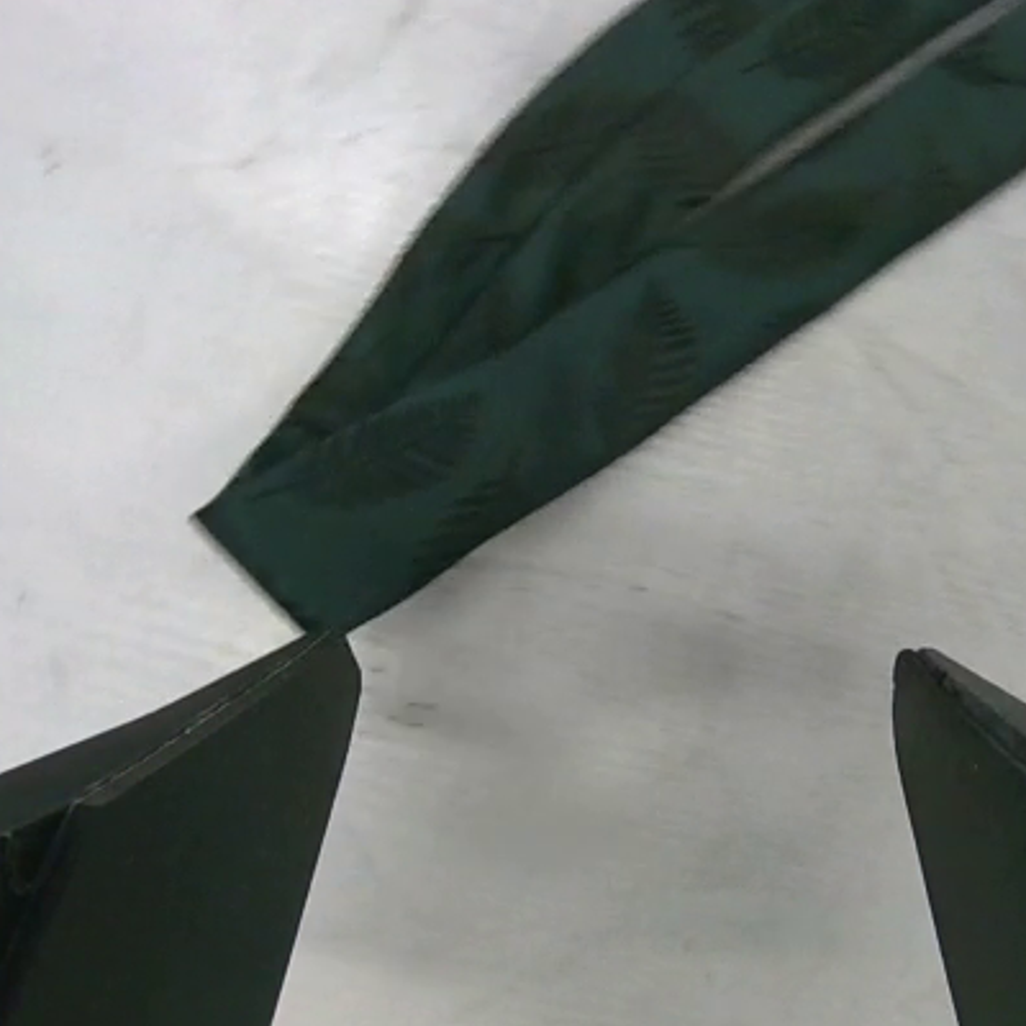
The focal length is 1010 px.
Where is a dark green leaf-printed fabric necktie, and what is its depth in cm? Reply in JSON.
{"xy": [650, 224], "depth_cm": 21.0}
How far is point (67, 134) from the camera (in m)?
0.204
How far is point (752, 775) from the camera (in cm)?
23.3
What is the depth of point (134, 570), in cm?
21.4
